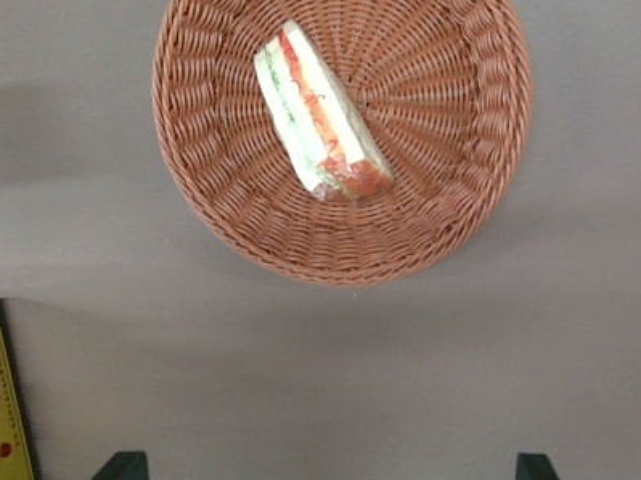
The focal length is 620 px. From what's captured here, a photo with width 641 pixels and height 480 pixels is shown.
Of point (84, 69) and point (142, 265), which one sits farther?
point (142, 265)

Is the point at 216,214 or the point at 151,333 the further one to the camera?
the point at 151,333

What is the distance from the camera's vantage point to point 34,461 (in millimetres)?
670

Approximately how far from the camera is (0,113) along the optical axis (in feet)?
1.906

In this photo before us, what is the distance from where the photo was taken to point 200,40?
508mm

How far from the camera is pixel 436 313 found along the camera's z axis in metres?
0.570

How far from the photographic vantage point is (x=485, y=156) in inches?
19.36

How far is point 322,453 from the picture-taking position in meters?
0.623

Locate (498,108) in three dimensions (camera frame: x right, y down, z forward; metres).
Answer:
(0.140, -0.103, 0.480)

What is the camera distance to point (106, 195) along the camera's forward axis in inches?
23.06

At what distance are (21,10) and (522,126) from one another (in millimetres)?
426

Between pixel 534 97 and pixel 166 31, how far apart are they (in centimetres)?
29.7

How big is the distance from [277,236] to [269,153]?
7.2 cm

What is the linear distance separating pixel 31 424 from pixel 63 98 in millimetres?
332

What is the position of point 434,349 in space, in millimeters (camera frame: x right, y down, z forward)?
(108, 103, 578)

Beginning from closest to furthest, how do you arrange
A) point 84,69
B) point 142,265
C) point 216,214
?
point 216,214 < point 84,69 < point 142,265

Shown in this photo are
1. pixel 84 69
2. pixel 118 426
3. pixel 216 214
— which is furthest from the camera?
pixel 118 426

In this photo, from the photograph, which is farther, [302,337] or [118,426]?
[118,426]

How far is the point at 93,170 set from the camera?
1.909ft

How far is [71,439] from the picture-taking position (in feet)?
2.157

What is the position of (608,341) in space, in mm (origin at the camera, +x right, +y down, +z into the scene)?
(268, 94, 552)

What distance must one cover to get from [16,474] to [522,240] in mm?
532

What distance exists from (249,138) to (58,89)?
174 mm
